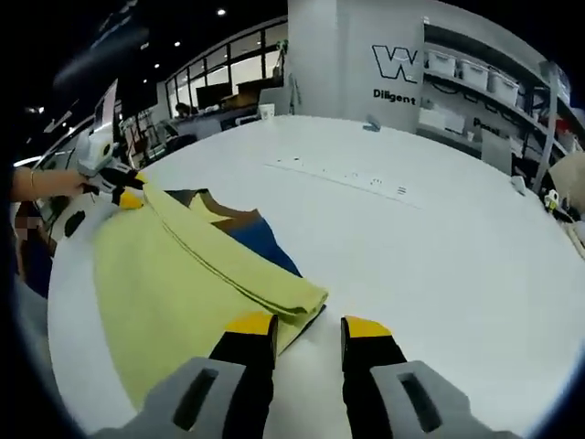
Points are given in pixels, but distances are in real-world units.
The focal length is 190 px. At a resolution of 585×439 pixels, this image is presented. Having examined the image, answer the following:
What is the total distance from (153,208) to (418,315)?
1.228 ft

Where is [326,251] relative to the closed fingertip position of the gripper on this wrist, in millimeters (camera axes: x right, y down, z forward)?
(13, -33, 59)

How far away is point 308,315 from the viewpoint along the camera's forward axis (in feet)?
0.40

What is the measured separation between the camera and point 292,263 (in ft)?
0.55

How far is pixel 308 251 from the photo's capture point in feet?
0.62

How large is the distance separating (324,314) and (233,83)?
4599 mm

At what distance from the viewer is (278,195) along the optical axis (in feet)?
0.88

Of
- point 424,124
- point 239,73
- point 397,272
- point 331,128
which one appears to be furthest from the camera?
point 239,73

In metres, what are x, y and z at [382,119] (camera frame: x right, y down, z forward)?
(1.005, -1.362, 1.996)

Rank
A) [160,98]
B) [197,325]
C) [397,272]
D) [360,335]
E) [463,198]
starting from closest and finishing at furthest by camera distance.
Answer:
1. [360,335]
2. [197,325]
3. [397,272]
4. [463,198]
5. [160,98]

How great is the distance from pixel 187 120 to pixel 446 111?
3065mm

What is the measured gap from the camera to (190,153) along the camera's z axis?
0.50 m

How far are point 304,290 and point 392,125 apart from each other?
8.298ft

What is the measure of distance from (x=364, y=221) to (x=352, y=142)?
347 millimetres

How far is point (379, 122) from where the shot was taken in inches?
80.21

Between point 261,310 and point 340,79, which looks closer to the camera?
point 261,310

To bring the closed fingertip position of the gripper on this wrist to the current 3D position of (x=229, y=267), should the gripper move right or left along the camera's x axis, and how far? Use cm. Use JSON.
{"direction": "left", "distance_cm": 7.3}

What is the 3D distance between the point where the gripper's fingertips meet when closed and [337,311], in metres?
0.02

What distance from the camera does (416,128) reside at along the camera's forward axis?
1.45 metres

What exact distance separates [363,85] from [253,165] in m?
2.40

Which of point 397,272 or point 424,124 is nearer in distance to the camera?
point 397,272

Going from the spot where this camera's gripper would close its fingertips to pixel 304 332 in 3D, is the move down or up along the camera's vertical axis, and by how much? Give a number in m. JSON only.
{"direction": "down", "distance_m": 0.020}

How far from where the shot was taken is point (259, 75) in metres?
2.79

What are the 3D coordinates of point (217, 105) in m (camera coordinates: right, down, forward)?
(-1.004, -1.443, 1.781)

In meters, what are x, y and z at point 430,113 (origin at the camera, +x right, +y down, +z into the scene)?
(1.178, -1.046, 1.246)

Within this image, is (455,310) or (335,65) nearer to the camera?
(455,310)

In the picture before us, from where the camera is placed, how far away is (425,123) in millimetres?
1316
